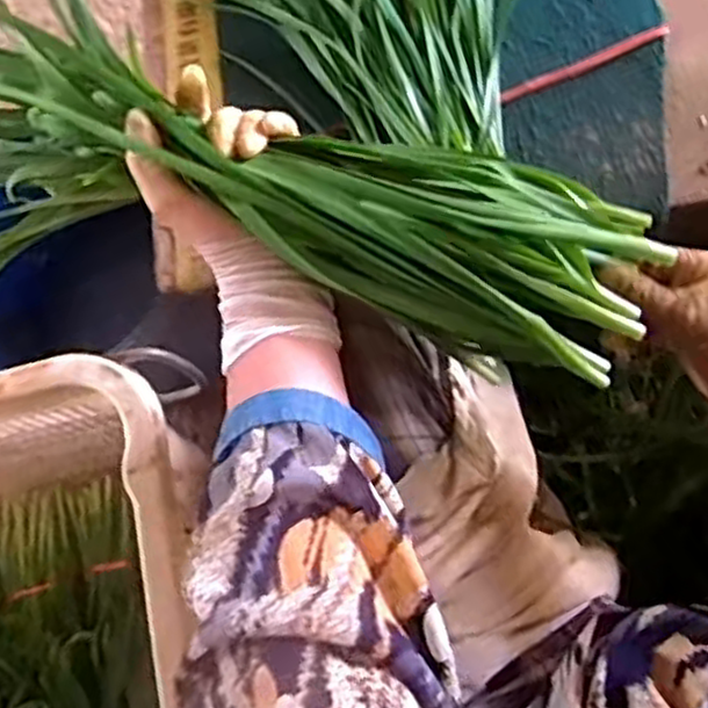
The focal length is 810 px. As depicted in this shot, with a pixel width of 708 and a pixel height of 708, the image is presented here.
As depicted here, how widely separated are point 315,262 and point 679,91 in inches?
17.83

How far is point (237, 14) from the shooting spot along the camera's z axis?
774 mm

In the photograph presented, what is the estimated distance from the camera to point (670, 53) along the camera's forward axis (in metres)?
0.72

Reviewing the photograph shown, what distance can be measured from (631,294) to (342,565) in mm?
230

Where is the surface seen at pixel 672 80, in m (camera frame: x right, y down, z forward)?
(0.294, -0.252, 0.706)

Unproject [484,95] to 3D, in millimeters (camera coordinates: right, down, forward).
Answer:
(117, -233, 705)

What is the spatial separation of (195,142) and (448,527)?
0.27 metres

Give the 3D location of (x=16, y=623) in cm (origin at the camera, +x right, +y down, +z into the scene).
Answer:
(-30.9, 24.6, 82.2)

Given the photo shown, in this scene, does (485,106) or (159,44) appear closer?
(485,106)

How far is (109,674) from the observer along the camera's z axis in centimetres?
81.2

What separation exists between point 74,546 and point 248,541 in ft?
1.99

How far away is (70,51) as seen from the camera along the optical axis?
0.46 metres

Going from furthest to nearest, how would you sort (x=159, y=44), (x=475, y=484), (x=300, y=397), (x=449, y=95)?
(x=159, y=44) → (x=449, y=95) → (x=475, y=484) → (x=300, y=397)

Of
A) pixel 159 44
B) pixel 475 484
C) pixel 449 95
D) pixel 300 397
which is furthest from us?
pixel 159 44

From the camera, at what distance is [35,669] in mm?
799

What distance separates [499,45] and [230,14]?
265mm

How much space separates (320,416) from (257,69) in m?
0.47

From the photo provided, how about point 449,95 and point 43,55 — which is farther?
point 449,95

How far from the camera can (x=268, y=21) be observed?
2.473 ft

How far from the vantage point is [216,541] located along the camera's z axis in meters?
0.39

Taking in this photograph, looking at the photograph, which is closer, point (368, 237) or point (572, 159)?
point (368, 237)

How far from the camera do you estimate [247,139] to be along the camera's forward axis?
1.485 feet

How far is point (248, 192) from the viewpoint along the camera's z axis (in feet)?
1.44
